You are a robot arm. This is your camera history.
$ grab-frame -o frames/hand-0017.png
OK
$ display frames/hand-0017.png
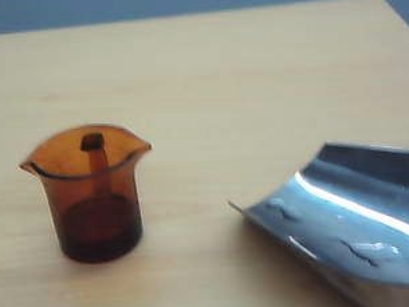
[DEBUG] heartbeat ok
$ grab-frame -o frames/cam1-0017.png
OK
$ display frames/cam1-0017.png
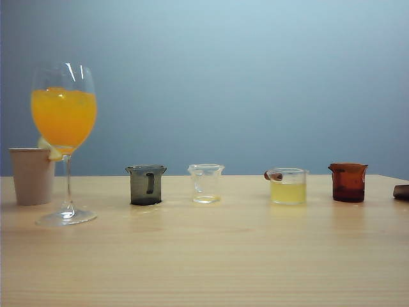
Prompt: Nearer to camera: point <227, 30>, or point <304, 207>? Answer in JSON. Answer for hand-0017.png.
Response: {"result": "point <304, 207>"}

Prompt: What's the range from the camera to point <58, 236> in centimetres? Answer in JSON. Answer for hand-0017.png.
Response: {"result_cm": 34.9}

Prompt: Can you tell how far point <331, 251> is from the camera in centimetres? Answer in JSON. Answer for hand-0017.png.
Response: {"result_cm": 31.9}

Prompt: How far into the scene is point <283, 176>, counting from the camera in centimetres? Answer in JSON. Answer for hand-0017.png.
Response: {"result_cm": 40.4}

